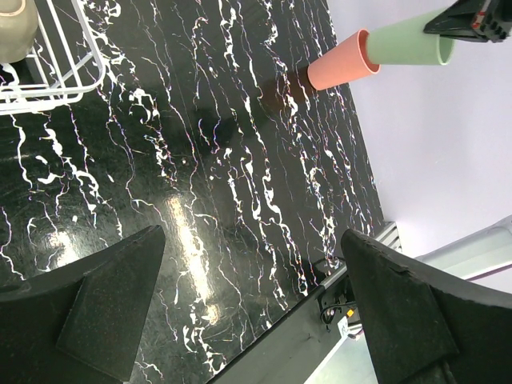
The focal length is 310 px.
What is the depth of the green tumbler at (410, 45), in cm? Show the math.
Real size ≈ 12.3 cm
Opposite edges: (368, 58), (441, 37)
Size in the image = √((441 − 368)² + (58 − 37)²) = 76 px
Distance = focal length × real size ÷ size in the image = 310 × 12.3 ÷ 76 = 50.2 cm
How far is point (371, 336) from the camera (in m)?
0.112
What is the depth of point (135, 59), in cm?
40.0
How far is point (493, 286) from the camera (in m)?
0.731
